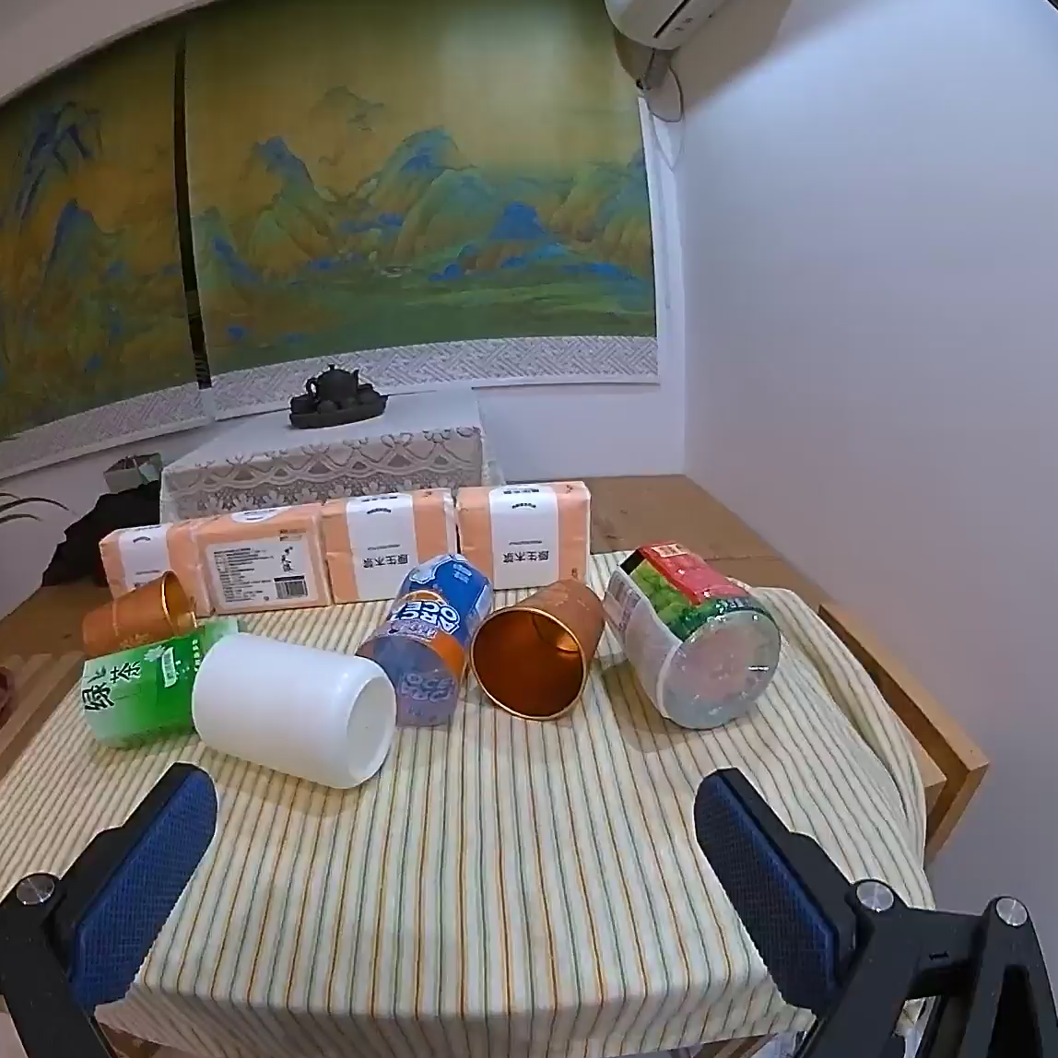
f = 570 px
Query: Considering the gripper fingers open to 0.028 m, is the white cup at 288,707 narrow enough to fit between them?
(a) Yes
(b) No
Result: b
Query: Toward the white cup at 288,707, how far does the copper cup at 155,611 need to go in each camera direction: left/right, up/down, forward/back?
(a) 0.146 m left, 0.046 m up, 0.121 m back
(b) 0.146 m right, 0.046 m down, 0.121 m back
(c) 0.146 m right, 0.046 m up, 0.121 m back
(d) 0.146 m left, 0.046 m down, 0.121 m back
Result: b
